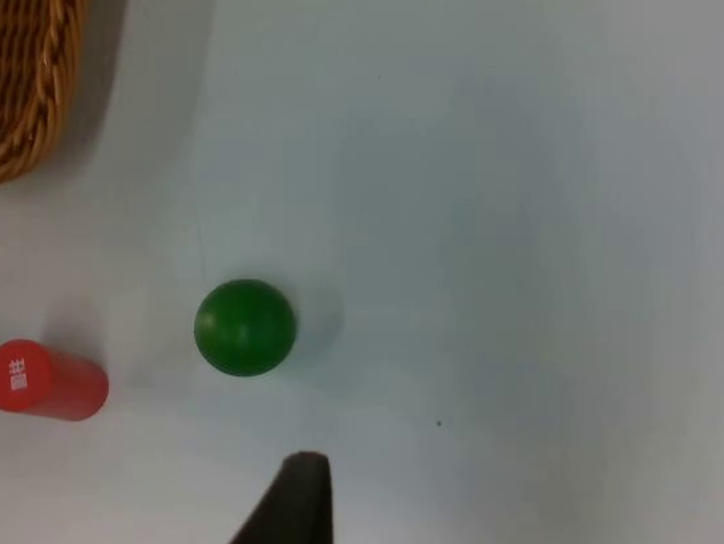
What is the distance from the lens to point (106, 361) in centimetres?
38.0

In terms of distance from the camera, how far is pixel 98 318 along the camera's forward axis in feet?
1.265

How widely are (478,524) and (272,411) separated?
10.4 cm

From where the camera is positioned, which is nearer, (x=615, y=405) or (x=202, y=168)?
(x=615, y=405)

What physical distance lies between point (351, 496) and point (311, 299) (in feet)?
0.301

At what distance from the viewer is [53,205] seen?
40.3 cm

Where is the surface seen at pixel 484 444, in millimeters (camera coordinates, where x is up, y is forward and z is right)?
(-77, 359, 54)

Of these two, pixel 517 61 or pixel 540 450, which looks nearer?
pixel 540 450

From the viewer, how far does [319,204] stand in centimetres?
39.4

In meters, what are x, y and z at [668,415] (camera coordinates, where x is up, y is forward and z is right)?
(-0.063, 0.358, 0.135)

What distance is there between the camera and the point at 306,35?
420 millimetres

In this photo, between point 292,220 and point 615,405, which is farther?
point 292,220

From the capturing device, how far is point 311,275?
1.263 ft

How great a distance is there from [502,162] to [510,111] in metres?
0.028

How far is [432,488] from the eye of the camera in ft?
1.166

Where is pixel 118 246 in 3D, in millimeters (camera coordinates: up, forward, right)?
(12, 395, -118)

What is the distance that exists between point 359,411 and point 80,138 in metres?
0.197

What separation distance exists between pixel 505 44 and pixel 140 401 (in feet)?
0.817

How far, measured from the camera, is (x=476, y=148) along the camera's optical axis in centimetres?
39.7

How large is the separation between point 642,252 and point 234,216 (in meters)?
0.194

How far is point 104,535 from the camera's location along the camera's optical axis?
0.359 meters
